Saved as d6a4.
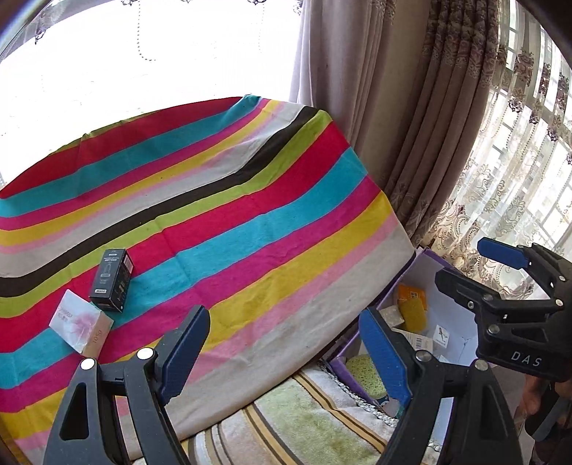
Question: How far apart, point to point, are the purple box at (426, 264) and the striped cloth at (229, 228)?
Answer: About 386 millimeters apart.

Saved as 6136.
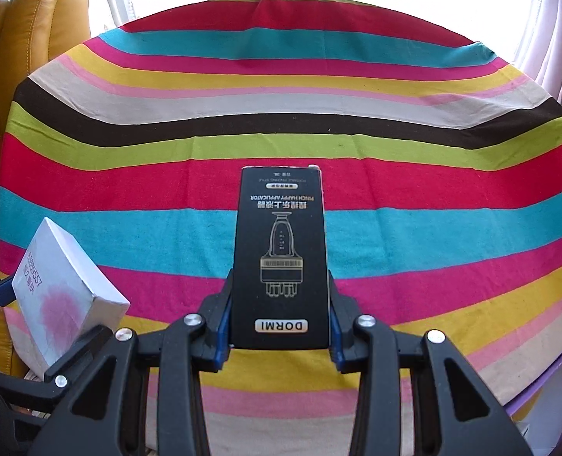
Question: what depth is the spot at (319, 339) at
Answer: The camera is 82 millimeters from the spot at (319, 339).

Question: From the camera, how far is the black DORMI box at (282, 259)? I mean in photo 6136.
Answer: Maybe 93 millimeters.

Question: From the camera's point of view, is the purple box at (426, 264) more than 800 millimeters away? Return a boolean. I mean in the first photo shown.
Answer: false

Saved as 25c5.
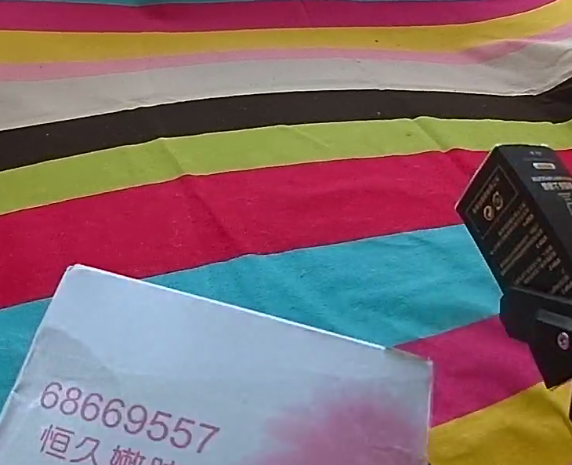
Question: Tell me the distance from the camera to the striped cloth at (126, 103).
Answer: It's roughly 324 millimeters from the lens.

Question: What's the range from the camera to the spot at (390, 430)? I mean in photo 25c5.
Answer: 91 millimeters from the camera.

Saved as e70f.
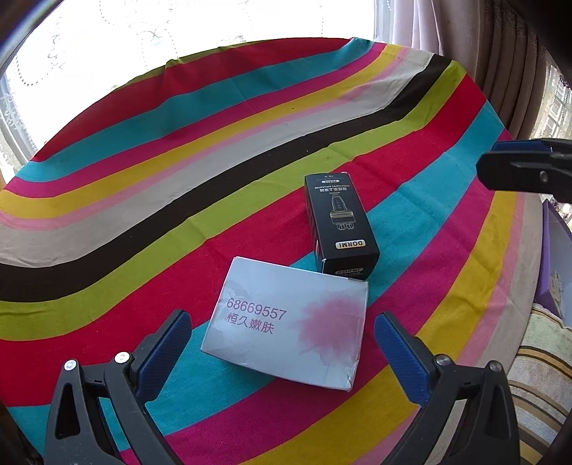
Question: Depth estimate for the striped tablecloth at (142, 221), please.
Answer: Around 220 millimeters.

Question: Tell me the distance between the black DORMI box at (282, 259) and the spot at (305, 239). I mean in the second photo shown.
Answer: Looks like 13 millimeters.

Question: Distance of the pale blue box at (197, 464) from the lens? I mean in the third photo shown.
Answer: 78 millimeters.

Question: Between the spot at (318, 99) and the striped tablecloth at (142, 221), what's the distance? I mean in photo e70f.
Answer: Straight line: 378 millimeters.

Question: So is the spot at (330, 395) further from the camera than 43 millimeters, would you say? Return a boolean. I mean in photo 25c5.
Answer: true

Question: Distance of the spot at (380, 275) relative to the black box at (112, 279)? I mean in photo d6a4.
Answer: My estimate is 387 millimeters.

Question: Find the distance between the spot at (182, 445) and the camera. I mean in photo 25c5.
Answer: I'd estimate 80 millimeters.

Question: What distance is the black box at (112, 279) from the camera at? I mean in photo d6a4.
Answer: I'd estimate 221 millimeters.

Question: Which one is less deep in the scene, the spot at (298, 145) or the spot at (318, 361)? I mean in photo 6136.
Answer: The spot at (318, 361) is closer.

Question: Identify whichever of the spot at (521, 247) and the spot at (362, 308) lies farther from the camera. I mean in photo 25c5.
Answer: The spot at (362, 308) is deeper.

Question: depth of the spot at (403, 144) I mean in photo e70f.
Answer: It's 266 millimeters away.

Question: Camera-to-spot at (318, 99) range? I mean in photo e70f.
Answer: I'd say 361 millimeters.

